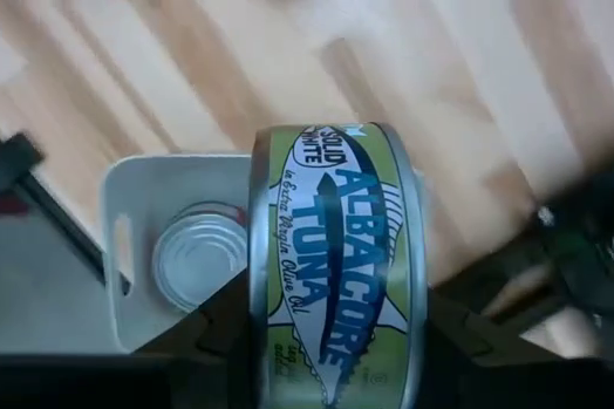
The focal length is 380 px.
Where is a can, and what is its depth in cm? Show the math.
Location: (336, 222)
Opposite edges: (250, 273), (425, 271)
Size in pixels = √((425 − 250)² + (273 − 271)²) = 175 px
Actual size ≈ 3.4 cm
Distance from the camera = focal length × actual size / size in pixels = 380 × 3.4 / 175 = 7.4 cm
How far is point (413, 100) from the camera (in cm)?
28.6
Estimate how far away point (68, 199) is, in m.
0.298
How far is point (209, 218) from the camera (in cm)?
27.0
